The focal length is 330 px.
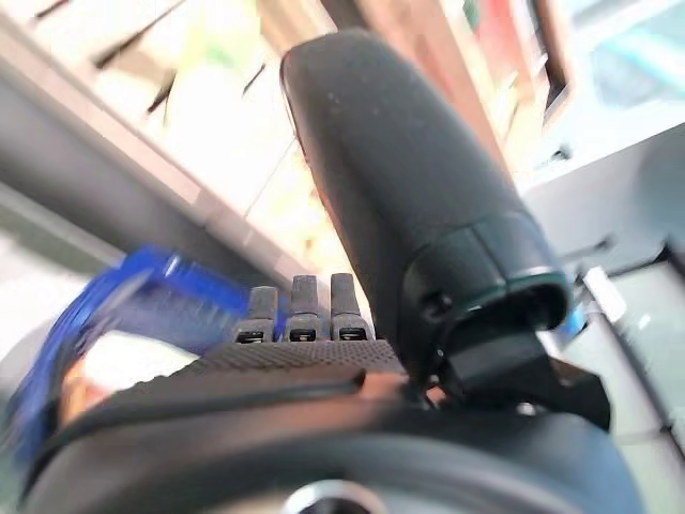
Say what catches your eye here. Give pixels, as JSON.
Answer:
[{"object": "basket", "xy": [138, 283]}]

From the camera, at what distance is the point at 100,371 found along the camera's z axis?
1.706ft

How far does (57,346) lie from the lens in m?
0.322

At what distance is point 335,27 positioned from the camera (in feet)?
1.774
